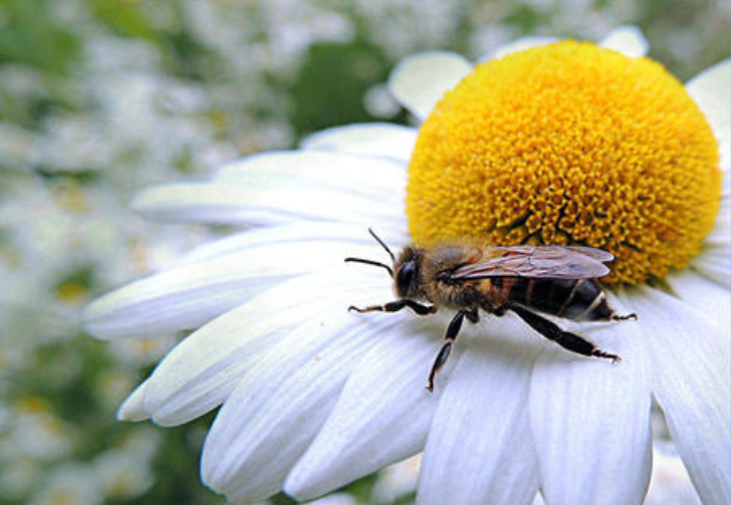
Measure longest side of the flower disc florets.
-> 1.7 cm
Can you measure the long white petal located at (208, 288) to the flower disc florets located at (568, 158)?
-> 2.2 cm
